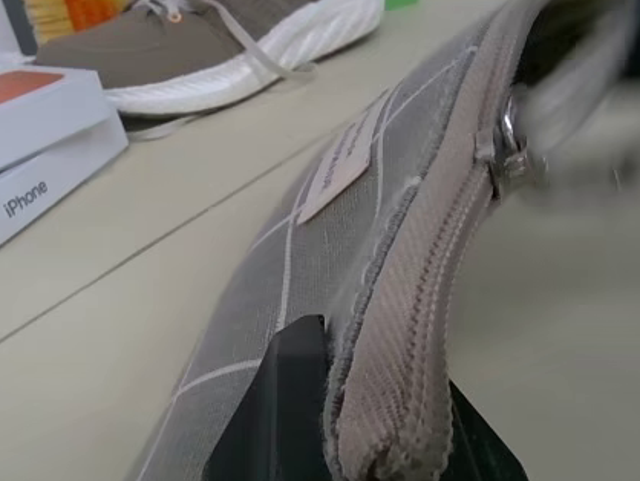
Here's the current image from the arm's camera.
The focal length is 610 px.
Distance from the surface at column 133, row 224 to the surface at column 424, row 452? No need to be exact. Estimated: 25 centimetres.
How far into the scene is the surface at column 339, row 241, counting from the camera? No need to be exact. Roughly 12 centimetres from the viewpoint.
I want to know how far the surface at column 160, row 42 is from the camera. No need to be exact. That's 38 centimetres.
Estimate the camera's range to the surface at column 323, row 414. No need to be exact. The surface at column 323, row 414 sits about 6 centimetres away.
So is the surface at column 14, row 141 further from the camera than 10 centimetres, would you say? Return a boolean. true
